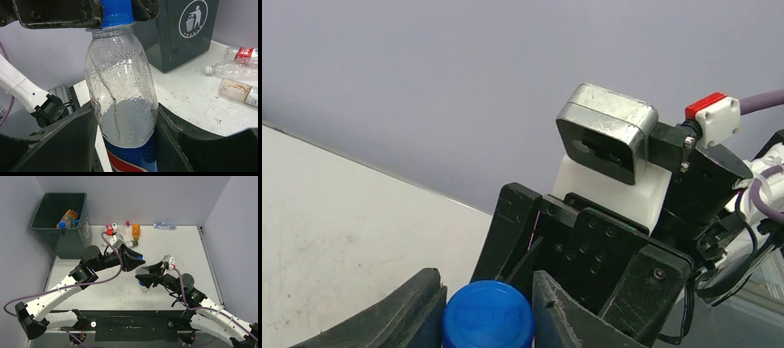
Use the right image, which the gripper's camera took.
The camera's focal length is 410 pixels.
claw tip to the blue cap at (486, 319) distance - 2.6 cm.
